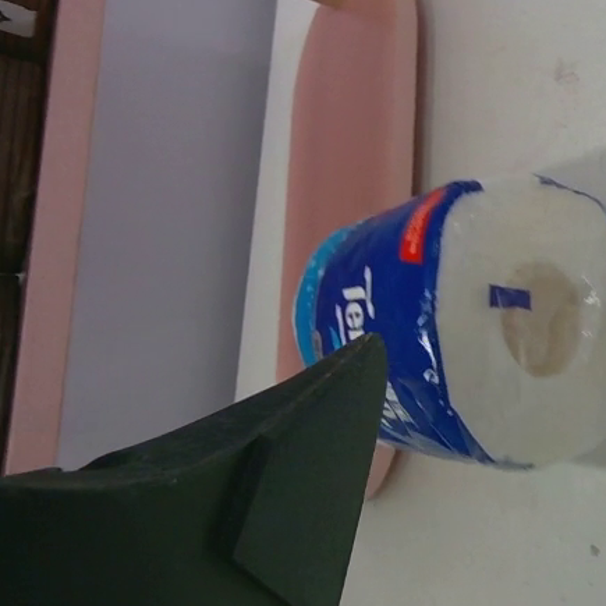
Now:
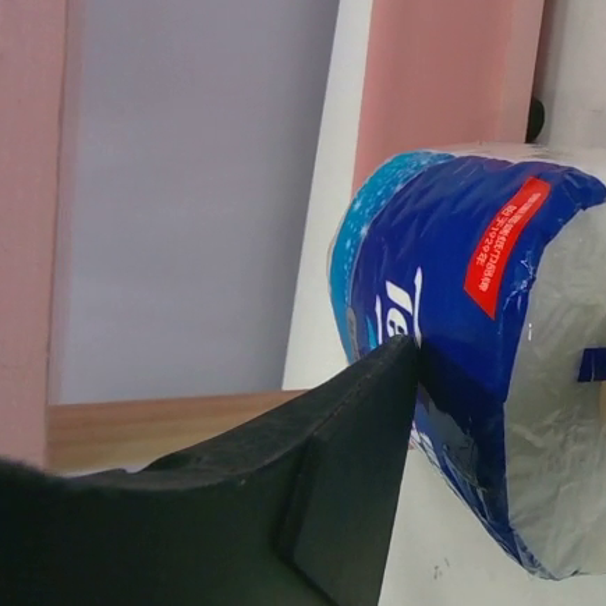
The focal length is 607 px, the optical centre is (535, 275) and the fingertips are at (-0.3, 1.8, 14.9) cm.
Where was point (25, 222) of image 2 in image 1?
[49, 314]
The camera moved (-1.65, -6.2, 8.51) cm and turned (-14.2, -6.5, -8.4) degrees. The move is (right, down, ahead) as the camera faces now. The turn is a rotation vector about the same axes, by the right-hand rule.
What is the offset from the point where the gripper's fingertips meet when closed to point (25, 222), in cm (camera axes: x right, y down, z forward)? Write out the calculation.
Same point in image 1: (49, 314)
Lens distortion: small
With the camera's turn undone = (49, 314) rotated by (14.2, 6.5, 8.4) degrees = (152, 102)
Parallax in x = 152 - 25 = 127 px
Pixels from centre = 152 - 535 = -383 px
Depth = (focal length × move right - pixels from centre × move ahead) / parallax = (607 × (-1.65) - (-383) × 8.51) / 127 = (-1001.55 - (-3259.33)) / 127 = 2257.78 / 127 = 17.8 cm
Right of the camera ≈ -15.2 cm
Down from the camera ≈ -1.6 cm
From the fingertips = (right, down, depth) - fingertips = (-15.2, -1.6, 17.8) - (-0.3, 1.8, 14.9) = (-14.9, -3.4, 2.9) cm
Would closing now pinch that exact spot? no
